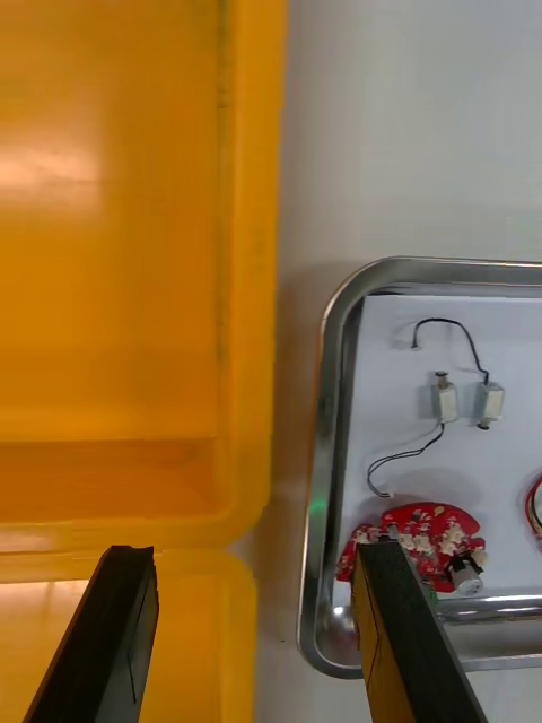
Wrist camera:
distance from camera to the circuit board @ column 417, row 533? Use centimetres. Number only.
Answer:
26.9
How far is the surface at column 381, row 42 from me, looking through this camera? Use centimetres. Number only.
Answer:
21.0
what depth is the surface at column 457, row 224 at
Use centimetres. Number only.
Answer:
23.6
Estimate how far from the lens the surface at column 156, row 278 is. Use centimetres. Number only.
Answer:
22.7
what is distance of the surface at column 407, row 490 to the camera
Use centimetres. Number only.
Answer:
27.5
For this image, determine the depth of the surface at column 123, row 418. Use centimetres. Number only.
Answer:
24.5
